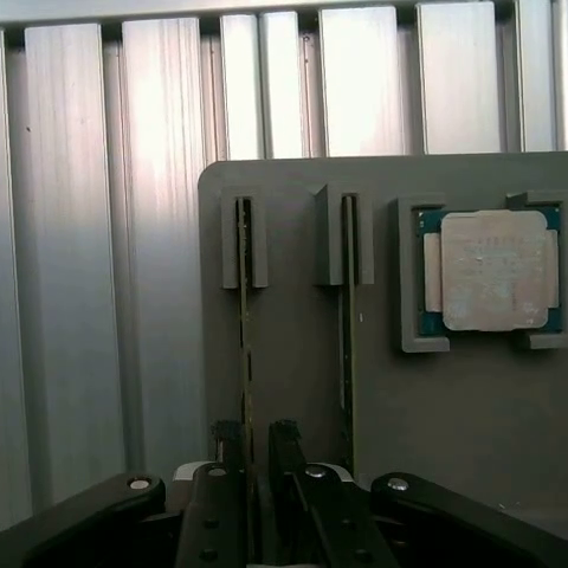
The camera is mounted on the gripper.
Query: distance from camera to the grey holder (m)?
Result: Along the camera's viewing axis, the grey holder is 0.181 m out.
Query: Is the square silver CPU chip's width bigger than 0.02 m? Answer yes or no.
Result: yes
Query: Tell me the distance between the grey holder at (298, 391) and the square silver CPU chip at (494, 270). I need it in m.
Result: The real-world distance between the grey holder and the square silver CPU chip is approximately 0.083 m.
Query: Depth to the square silver CPU chip, please. I need it in m.
Result: The z-distance from the camera to the square silver CPU chip is 0.166 m.
